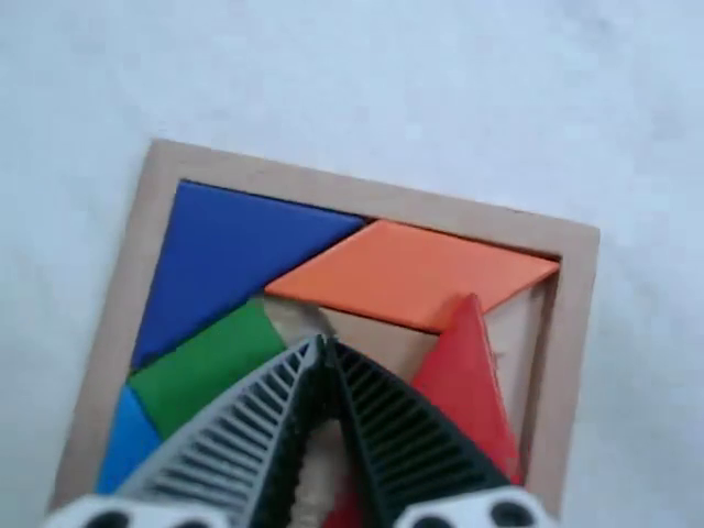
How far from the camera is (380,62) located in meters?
0.148

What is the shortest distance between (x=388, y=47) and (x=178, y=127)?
0.066m

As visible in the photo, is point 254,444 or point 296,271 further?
point 296,271

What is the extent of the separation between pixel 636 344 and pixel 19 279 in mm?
170

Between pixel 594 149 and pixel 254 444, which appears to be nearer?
pixel 254 444

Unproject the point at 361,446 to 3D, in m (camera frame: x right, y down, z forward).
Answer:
(0.002, 0.033, 0.092)

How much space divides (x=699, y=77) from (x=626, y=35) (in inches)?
1.01

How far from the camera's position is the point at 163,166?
13.8 centimetres

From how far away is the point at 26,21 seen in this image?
146 mm

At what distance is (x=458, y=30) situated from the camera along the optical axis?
0.496 ft

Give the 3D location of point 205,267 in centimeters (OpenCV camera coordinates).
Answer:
(-3.9, 0.1, 13.3)

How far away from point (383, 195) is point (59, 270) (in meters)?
0.090

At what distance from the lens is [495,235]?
13.7 centimetres

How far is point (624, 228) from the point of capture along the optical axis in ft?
0.474

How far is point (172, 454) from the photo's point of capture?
8.6 cm

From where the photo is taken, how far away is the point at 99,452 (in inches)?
5.02

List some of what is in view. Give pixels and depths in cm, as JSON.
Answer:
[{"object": "orange parallelogram", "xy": [411, 276], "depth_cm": 13.3}, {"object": "blue triangle", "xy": [230, 259], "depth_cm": 13.3}, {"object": "red triangle", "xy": [469, 375], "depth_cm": 11.9}]

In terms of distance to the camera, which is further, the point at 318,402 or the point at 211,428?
the point at 318,402
